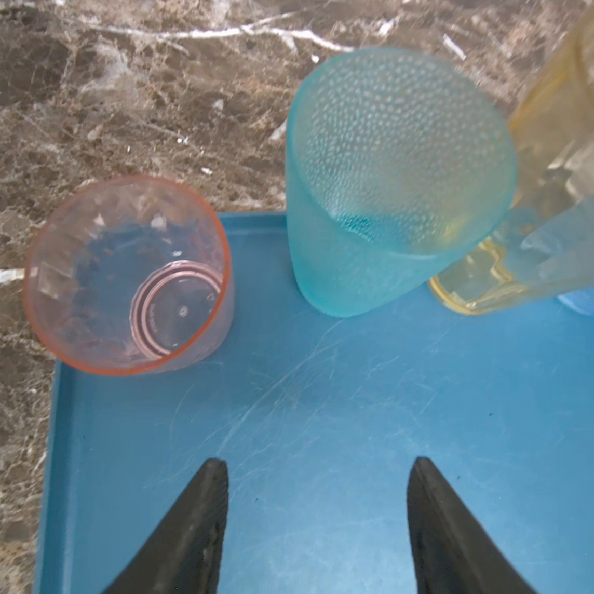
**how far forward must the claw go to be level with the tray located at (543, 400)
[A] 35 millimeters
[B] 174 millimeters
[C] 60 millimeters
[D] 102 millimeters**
[D] 102 millimeters

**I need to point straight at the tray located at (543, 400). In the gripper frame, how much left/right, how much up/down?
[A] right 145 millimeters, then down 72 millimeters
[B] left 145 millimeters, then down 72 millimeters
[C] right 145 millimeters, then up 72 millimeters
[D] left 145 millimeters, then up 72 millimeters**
[A] right 145 millimeters, then down 72 millimeters

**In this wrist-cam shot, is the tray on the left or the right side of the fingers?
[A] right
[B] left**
[A] right

